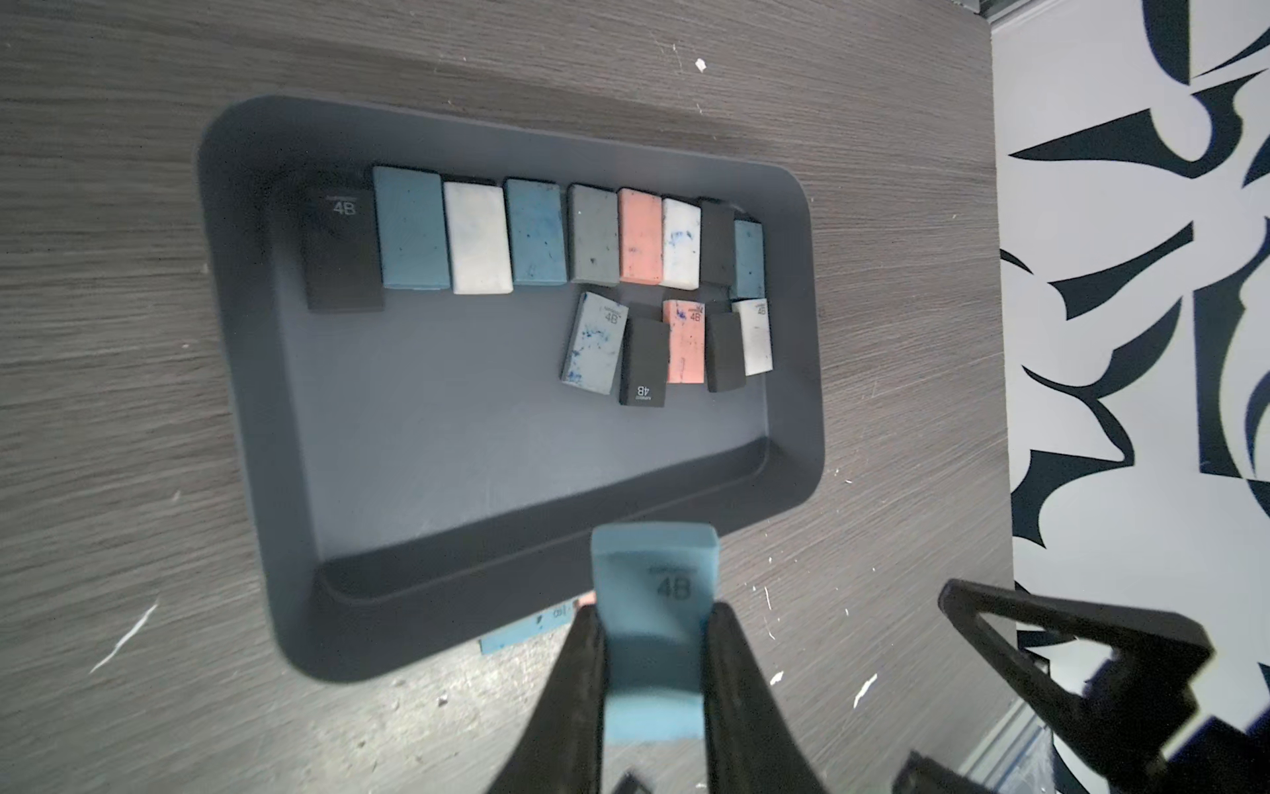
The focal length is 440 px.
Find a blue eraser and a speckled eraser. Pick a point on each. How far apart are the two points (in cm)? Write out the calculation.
Blue eraser: at (655, 564), depth ≈ 8.0 cm
Speckled eraser: at (473, 202), depth ≈ 19.6 cm
Offset across the image ≈ 13.1 cm
Depth offset = 19.6 - 8.0 = 11.6 cm
Total distance = √(offset across the image² + depth offset²) = √(13.1² + 11.6²) = 17.5 cm
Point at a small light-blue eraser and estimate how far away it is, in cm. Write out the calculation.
Location: (536, 219)
Edges: (509, 234), (562, 230)
Size in the image = √((562 - 509)² + (234 - 230)²) = 53 px
True size ≈ 2.5 cm
Depth = focal length · true size / size in the image = 440 · 2.5 / 53 = 20.8 cm
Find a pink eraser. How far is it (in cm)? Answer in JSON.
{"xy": [681, 312], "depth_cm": 25.4}
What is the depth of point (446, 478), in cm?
20.2
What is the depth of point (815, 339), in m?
0.273
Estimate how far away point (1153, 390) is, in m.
0.446
